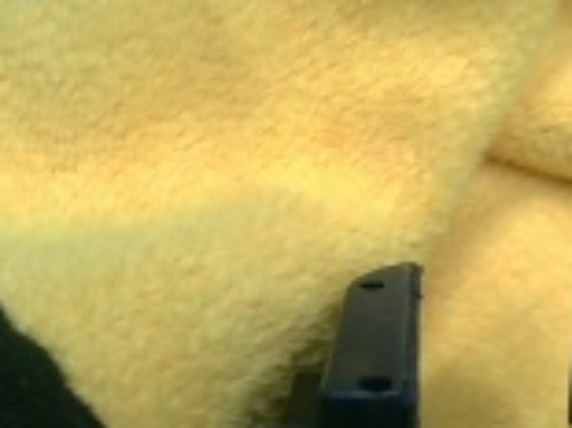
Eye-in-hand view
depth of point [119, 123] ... 5 inches
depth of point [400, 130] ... 5 inches
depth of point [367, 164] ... 5 inches
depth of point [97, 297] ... 4 inches
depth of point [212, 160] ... 5 inches
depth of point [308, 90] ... 5 inches
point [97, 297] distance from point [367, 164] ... 2 inches
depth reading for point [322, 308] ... 4 inches
